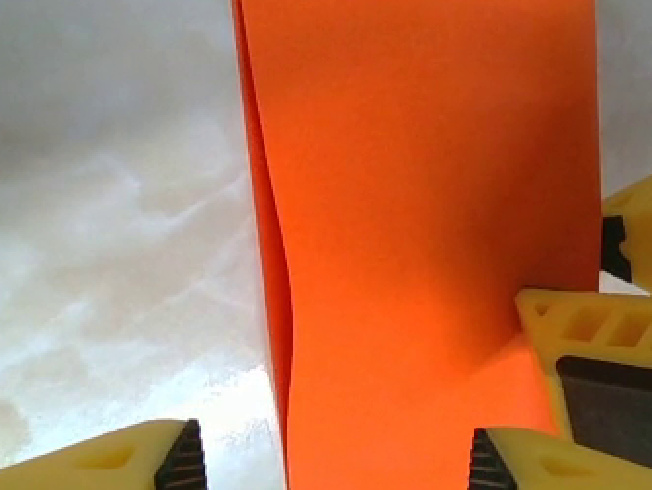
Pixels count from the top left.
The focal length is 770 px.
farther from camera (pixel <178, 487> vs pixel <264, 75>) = pixel <264, 75>
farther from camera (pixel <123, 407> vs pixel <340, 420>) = pixel <340, 420>
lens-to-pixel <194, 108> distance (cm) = 14.0
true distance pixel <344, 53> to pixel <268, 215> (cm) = 3.7
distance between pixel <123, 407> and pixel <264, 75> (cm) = 6.7
